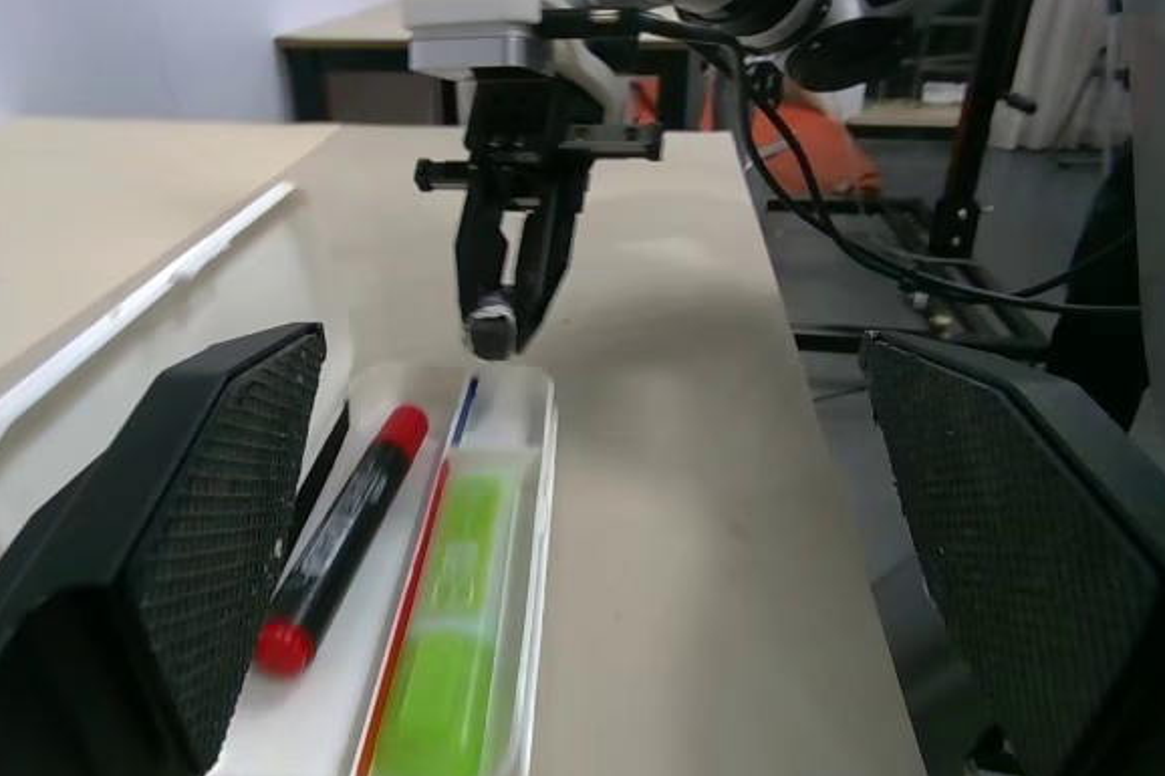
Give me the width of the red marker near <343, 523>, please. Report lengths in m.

I'd estimate 0.018 m.

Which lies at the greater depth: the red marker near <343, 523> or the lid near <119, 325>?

That's the red marker.

